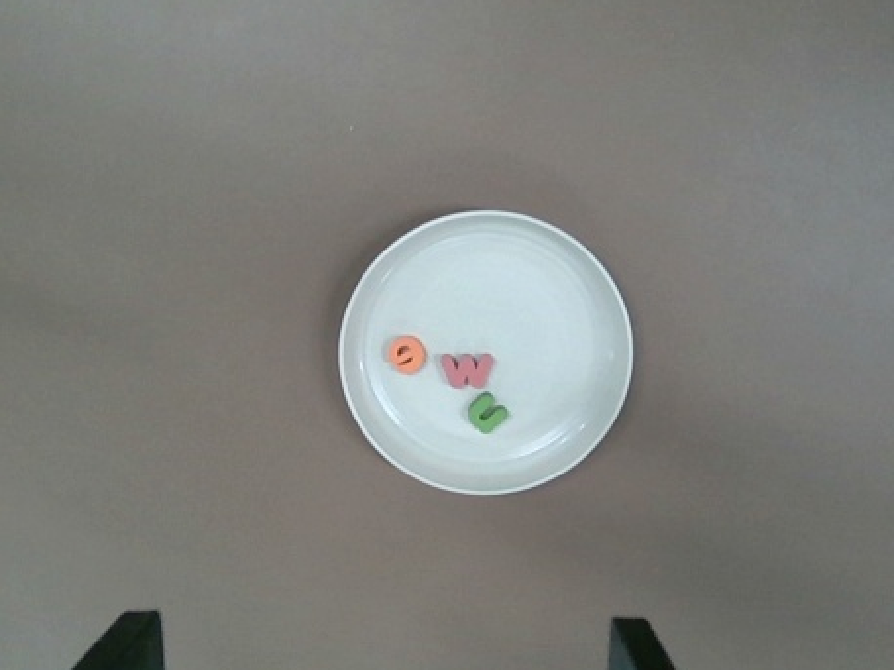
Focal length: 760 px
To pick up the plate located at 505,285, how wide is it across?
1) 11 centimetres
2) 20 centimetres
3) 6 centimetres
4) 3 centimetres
2

